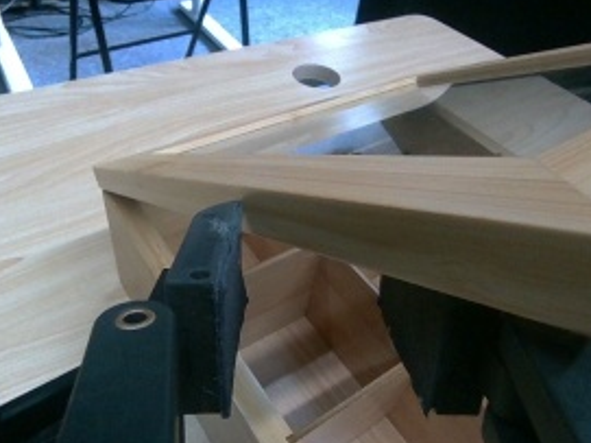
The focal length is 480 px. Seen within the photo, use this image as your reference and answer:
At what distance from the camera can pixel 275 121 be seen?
0.920ft

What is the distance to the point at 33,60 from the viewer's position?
5.050 feet

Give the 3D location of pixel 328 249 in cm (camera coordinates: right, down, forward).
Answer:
(0.6, 0.6, 9.6)

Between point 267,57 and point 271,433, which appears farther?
point 267,57

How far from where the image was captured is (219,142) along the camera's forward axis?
26.0 cm

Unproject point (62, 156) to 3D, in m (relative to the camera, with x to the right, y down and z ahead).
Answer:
(-0.179, -0.050, 0.353)

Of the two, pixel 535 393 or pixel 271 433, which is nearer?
pixel 535 393

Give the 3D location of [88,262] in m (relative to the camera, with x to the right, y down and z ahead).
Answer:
(-0.129, 0.026, 0.286)

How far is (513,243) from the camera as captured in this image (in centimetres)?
6.5

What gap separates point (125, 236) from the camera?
224 millimetres

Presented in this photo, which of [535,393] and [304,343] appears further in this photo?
[304,343]

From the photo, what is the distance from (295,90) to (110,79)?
6.95 inches

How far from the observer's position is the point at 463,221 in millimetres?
69

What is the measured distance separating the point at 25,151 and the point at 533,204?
0.376m

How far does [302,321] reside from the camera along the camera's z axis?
10.67 inches

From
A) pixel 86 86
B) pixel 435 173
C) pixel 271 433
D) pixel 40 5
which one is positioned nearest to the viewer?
pixel 435 173

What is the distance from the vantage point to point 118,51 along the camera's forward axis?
1658 mm

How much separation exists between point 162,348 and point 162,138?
0.344 metres

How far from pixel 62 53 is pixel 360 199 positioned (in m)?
1.810

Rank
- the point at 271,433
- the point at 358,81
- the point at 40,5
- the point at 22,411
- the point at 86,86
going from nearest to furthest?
the point at 22,411, the point at 271,433, the point at 86,86, the point at 358,81, the point at 40,5

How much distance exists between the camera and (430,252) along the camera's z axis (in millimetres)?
76

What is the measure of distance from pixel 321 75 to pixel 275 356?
345 mm

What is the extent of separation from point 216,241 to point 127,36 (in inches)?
75.07
